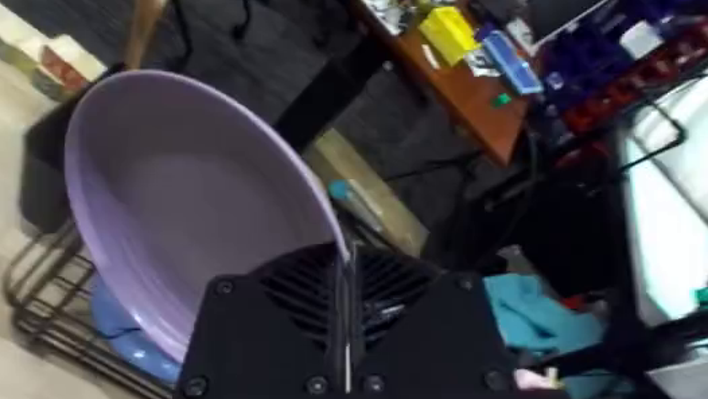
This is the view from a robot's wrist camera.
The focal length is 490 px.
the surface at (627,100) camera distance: 4.11 meters
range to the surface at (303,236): 0.20 meters
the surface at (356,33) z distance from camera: 3.38 meters
